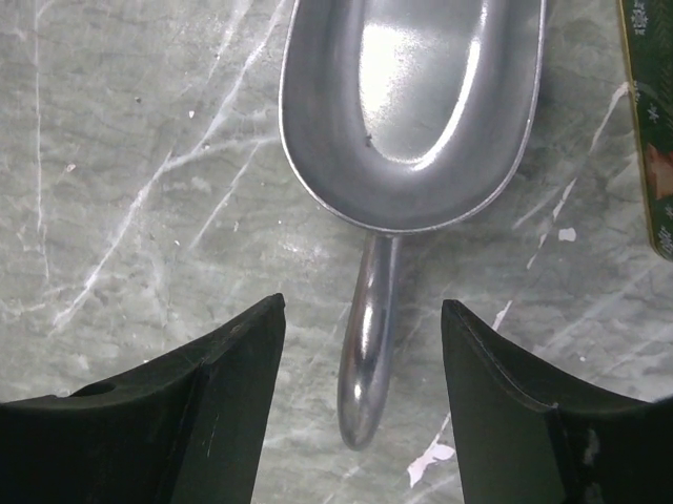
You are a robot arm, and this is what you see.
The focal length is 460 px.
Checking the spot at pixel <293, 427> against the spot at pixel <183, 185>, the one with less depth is the spot at pixel <183, 185>.
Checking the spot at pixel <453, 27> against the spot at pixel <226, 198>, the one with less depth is the spot at pixel <453, 27>.
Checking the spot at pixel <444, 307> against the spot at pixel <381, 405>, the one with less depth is the spot at pixel <444, 307>.
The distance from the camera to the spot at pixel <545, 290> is 192 millimeters.
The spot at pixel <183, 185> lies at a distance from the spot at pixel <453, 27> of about 129 millimeters.
